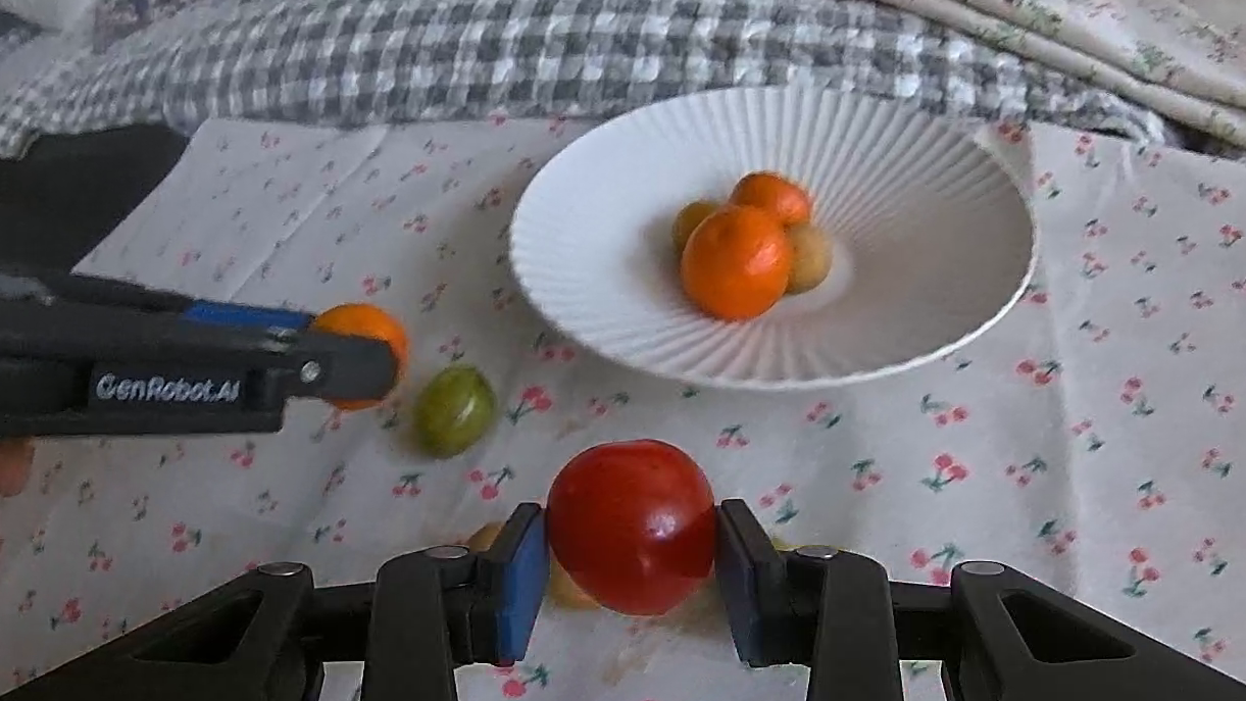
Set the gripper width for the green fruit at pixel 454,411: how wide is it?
0.036 m
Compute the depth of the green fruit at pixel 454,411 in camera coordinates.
0.262 m
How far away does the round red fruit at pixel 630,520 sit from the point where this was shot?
0.128 m
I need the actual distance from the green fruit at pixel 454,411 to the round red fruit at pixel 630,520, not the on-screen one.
0.148 m
